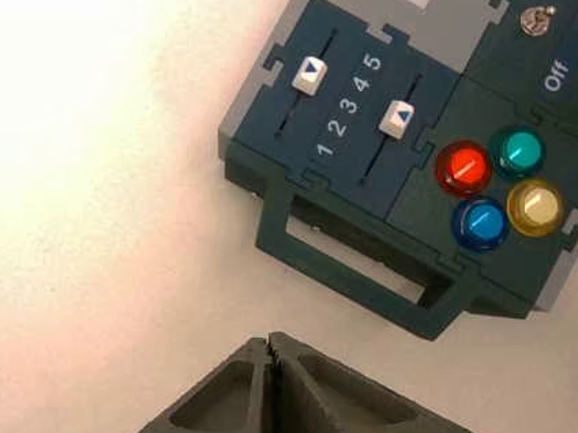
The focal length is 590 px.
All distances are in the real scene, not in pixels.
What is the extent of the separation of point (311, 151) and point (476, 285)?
121 millimetres

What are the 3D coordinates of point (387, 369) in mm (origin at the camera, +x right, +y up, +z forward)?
(69, -110, 423)

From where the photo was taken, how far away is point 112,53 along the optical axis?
1.398ft

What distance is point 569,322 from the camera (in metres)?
0.44

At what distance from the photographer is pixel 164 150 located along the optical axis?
0.42 meters

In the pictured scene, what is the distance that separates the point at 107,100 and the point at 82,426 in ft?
0.77

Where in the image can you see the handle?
(353, 262)

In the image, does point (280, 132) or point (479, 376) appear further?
point (479, 376)

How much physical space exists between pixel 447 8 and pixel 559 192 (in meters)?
0.13

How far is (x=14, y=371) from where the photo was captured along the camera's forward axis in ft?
1.29

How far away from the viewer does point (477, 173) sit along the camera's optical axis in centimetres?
34.4

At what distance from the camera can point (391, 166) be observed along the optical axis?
350 mm

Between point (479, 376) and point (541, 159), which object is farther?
point (479, 376)

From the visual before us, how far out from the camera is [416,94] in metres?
0.36

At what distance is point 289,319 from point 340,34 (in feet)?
0.63

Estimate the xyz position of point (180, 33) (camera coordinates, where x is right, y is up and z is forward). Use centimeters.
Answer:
(-8.0, 13.3, 43.4)

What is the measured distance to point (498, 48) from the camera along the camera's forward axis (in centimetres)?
36.6

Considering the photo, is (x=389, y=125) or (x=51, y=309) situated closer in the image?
(x=389, y=125)
